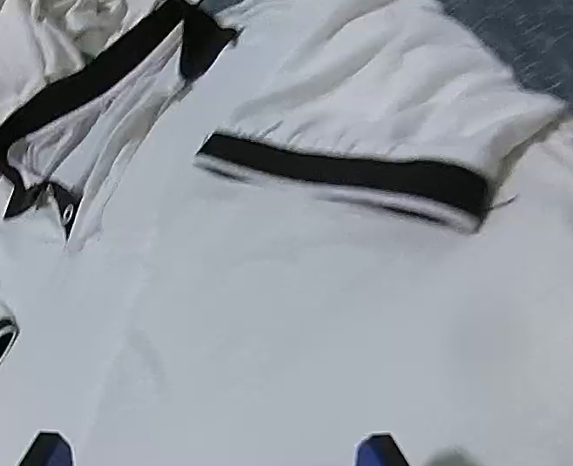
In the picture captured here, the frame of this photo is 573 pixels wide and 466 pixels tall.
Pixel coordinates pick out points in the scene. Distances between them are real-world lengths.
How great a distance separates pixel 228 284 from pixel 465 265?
0.300 ft

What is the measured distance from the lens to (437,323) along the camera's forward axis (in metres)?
0.150

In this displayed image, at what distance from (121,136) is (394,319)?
0.775 feet

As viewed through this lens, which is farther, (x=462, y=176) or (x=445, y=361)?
(x=462, y=176)

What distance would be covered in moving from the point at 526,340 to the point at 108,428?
0.506ft

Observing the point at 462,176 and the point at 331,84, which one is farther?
the point at 331,84

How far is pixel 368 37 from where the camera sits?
0.241 meters

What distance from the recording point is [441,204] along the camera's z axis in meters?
0.167

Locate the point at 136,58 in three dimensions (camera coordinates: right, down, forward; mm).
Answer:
(-115, -142, 404)

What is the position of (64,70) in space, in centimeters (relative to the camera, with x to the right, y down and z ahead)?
(-19.2, -15.0, 43.7)

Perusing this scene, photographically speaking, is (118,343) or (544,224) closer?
(544,224)

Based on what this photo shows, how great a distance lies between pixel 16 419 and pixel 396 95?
22.9 cm

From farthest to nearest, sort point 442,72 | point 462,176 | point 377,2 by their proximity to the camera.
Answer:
point 377,2 > point 442,72 > point 462,176

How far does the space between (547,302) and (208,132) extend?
19.4 centimetres

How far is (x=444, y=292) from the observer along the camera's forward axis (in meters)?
0.155

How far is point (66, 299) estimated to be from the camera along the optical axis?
26.4 cm

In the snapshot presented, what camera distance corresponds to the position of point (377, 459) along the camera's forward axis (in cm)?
9.7

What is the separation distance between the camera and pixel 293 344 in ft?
0.566

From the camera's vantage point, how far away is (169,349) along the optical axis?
0.658 feet

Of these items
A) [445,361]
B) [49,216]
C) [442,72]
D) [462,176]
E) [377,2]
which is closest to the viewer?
[445,361]

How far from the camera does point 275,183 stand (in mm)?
227

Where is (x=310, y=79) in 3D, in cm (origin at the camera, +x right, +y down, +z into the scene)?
(1.2, -7.1, 24.5)

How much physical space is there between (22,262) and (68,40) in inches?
9.46
